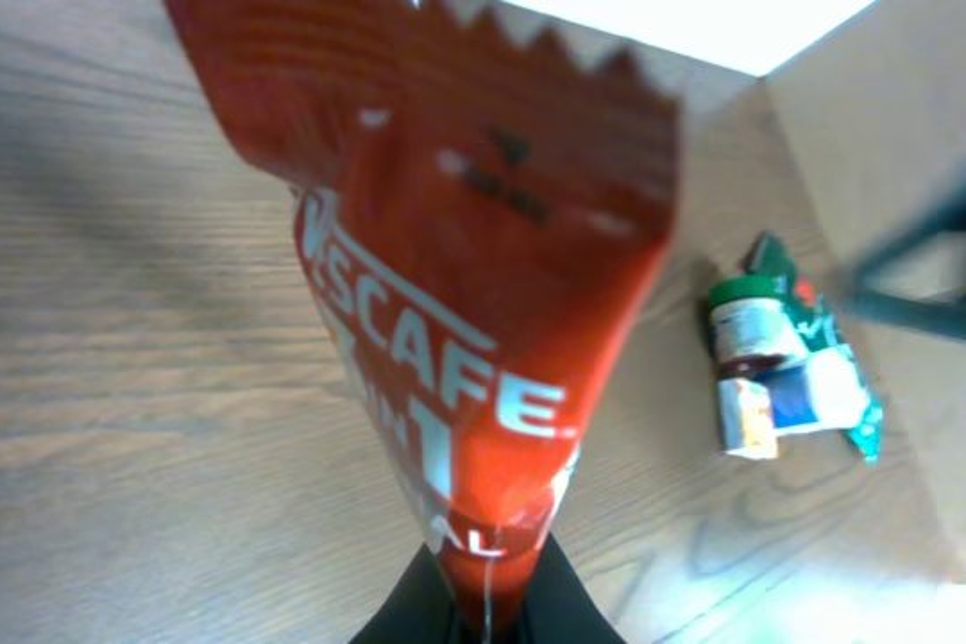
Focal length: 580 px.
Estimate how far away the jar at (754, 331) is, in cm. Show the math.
Real span ≈ 9.5 cm
Edges: (741, 278), (765, 370)
Apparent span = √((765 - 741)² + (370 - 278)²) = 95 px
Distance from the camera = focal length × real span / apparent span = 580 × 9.5 / 95 = 58.0 cm
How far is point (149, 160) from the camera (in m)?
0.33
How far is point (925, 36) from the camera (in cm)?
78.7
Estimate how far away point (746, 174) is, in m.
0.80
